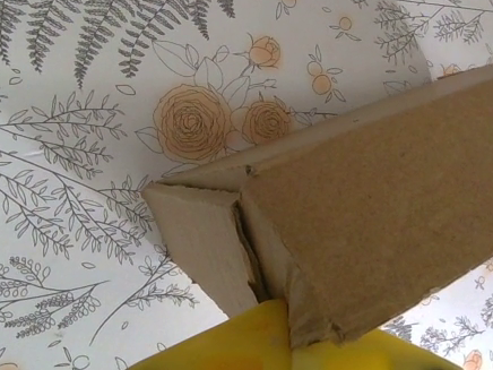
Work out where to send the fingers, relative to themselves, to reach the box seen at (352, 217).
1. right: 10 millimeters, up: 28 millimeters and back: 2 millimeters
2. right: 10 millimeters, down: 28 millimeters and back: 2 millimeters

1.

